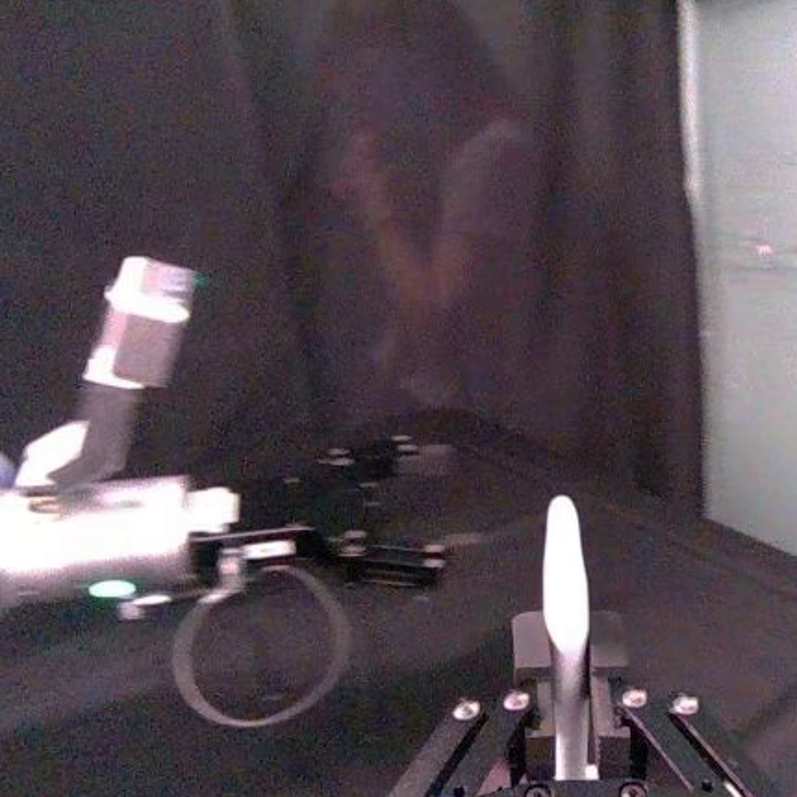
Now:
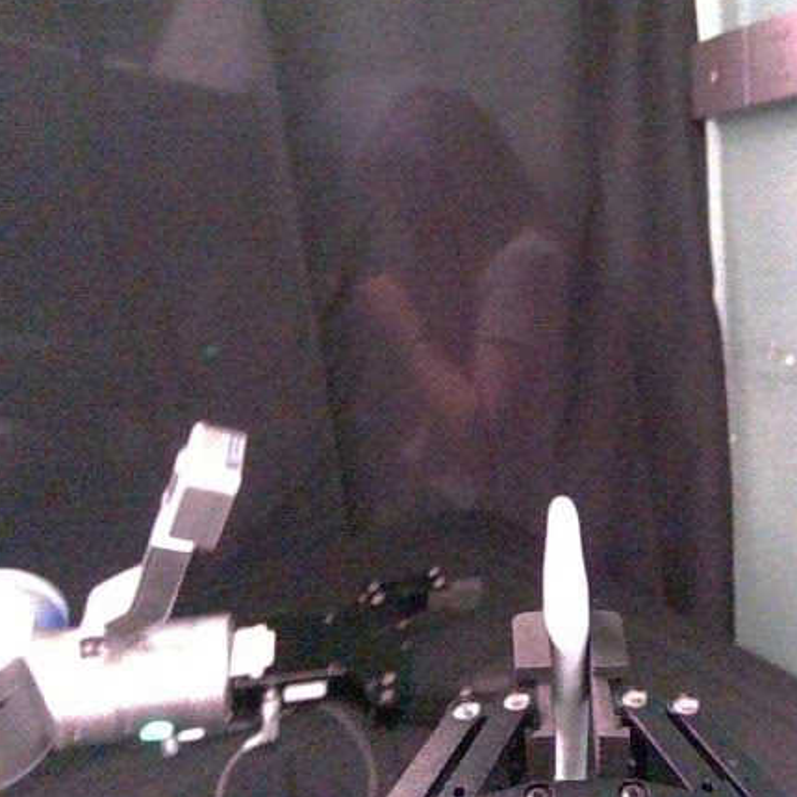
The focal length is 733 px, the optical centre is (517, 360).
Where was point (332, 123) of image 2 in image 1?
out of view
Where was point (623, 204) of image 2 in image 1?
[594, 89]
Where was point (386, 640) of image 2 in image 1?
[352, 499]
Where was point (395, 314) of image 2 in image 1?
[358, 204]
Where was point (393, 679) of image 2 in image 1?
[362, 535]
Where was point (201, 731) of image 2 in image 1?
[166, 596]
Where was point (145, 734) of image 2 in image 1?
[100, 590]
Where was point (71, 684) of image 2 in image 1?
[17, 538]
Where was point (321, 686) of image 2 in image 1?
[286, 544]
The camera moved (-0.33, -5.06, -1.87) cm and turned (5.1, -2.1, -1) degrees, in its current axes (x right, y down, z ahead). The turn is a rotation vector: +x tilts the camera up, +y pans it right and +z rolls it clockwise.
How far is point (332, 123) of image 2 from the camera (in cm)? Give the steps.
In image 1: out of view, so can't triangulate
Depth by eye ≈ 78.9 cm
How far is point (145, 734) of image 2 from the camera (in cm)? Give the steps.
In image 1: (100, 590)
Lens distortion: small
Corrected for the turn = (100, 590) rotated by (-5.1, 2.1, 1) degrees = (118, 651)
Parallax in y = 651 - 734 = -83 px
Pixels from centre = 651 - 360 = 291 px
Depth = (focal length · move down - pixels from centre · move ahead) / parallax = (733 · (-5.06) - 291 · (-1.87)) / (-83) = (-3708.98 - (-544.17)) / (-83) = -3164.81 / (-83) = 38.1 cm
